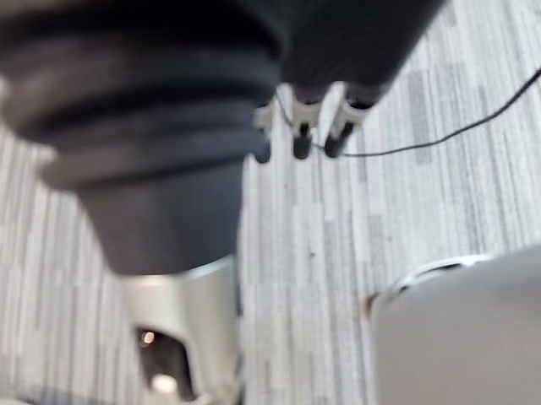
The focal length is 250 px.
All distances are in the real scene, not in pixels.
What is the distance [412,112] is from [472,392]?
0.574 meters

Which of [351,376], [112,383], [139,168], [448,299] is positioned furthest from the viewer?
[112,383]

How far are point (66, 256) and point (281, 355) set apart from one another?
0.844 m

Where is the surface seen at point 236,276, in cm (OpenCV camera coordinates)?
(-0.7, 1.7, 6.8)

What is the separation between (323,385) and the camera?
1.763ft

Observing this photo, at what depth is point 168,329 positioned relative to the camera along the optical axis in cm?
6.0

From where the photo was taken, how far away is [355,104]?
110mm

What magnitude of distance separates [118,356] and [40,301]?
44.9 centimetres

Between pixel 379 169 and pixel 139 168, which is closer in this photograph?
pixel 139 168

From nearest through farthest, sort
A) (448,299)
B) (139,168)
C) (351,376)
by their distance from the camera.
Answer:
(139,168), (448,299), (351,376)

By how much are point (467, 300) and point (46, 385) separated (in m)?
1.228

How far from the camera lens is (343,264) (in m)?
0.568

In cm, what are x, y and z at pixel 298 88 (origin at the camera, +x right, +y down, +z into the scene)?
(1.2, -4.2, 8.7)

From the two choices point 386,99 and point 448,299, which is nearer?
point 448,299

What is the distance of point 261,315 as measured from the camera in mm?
611

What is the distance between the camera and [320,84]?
8.4 centimetres

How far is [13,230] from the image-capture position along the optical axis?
110.4 cm

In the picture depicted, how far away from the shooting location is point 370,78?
0.084 meters

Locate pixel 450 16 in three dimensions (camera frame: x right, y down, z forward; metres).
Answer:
(0.430, -0.453, 0.576)

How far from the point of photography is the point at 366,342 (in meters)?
0.524

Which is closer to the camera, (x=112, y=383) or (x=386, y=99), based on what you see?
(x=386, y=99)

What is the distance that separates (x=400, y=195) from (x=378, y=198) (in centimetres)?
4.4

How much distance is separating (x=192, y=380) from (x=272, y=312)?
0.574m
